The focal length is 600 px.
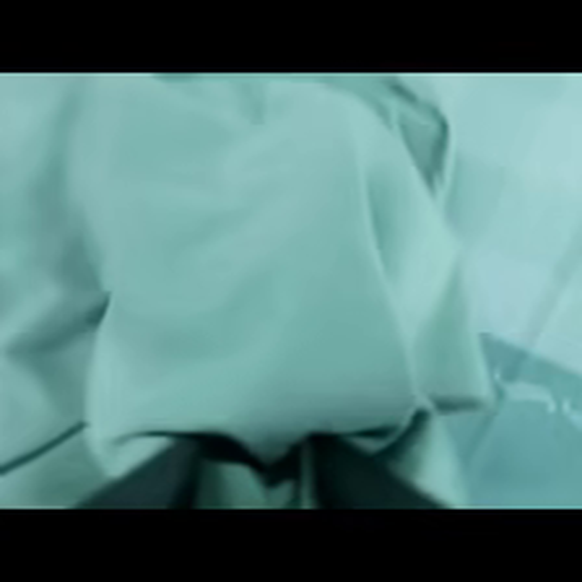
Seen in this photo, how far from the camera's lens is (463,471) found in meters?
0.30

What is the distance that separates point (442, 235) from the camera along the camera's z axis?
0.30m

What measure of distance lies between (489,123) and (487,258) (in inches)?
2.66

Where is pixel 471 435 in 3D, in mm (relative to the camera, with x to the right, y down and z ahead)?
(111, 57, 302)

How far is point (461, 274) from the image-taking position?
30.0cm

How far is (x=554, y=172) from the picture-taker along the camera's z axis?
0.961ft

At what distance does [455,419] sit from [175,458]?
190 mm

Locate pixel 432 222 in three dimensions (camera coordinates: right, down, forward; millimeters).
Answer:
(89, -50, 296)

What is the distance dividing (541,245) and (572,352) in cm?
5.4

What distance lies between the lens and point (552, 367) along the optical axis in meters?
0.29

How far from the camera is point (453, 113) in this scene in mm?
299

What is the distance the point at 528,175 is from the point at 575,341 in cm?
8.5

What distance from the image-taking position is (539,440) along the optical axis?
29.6cm

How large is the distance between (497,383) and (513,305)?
0.04 meters

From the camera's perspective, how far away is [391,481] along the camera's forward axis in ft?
0.47

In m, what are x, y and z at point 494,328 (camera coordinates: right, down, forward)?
(0.121, 0.003, 0.298)

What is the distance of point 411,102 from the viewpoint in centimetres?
30.1

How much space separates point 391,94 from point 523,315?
0.423ft
